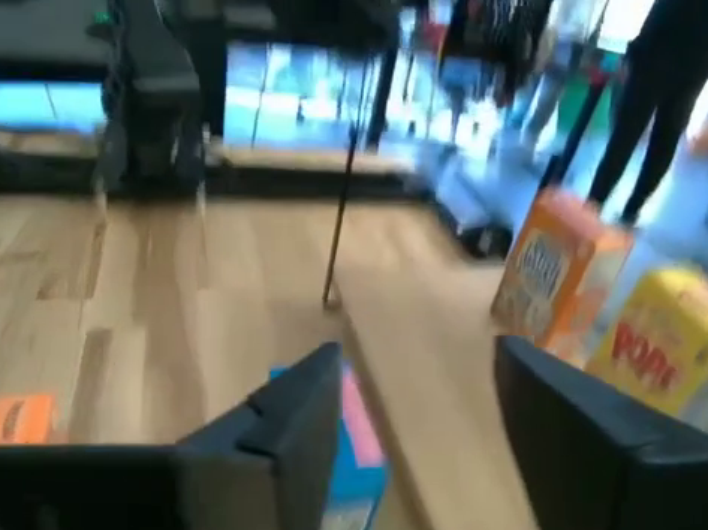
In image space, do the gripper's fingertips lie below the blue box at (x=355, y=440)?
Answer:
no
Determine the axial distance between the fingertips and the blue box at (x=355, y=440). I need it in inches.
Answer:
around 3.2 inches
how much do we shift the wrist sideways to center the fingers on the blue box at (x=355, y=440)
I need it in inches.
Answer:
0.7 inches left
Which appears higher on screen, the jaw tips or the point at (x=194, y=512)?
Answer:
the jaw tips
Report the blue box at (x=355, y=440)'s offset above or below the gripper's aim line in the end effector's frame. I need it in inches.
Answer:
3.7 inches down
